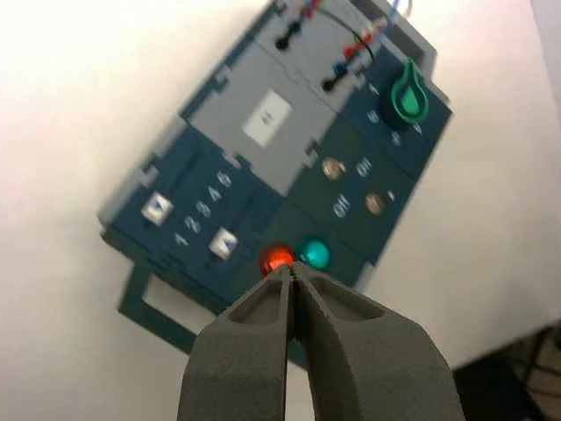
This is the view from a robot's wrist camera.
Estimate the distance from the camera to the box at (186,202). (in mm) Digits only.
292
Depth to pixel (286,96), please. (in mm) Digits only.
339
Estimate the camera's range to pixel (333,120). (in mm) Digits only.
356
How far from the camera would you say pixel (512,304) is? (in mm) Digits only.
535
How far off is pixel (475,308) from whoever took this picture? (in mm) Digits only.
506
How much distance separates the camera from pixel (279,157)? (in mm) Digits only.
329
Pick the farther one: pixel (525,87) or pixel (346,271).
pixel (525,87)
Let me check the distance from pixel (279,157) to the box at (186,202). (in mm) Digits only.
90
